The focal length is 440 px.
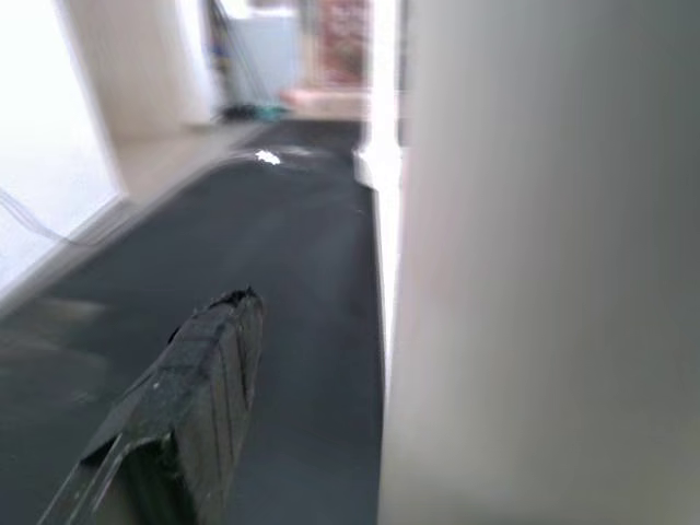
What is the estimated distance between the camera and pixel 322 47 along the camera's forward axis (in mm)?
917

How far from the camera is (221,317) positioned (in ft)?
0.278

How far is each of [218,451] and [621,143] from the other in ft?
0.220

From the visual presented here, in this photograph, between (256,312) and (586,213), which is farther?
(256,312)

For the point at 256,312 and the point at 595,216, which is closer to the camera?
the point at 595,216

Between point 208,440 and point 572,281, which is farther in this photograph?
point 208,440

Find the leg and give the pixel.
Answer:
[525,264]

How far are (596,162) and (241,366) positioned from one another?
65 millimetres

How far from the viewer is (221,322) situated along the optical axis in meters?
0.083

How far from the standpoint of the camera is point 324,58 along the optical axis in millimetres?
928

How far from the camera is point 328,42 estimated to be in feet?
2.985

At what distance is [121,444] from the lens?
2.34 inches

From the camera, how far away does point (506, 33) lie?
0.056m

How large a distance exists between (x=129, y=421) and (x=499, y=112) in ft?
0.203

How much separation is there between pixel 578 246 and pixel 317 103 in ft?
3.192

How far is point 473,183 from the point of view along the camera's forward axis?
0.048m

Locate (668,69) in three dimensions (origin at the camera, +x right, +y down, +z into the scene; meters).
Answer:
(0.026, -0.016, 0.036)

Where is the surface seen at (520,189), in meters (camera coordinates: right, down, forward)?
(0.017, -0.007, 0.045)
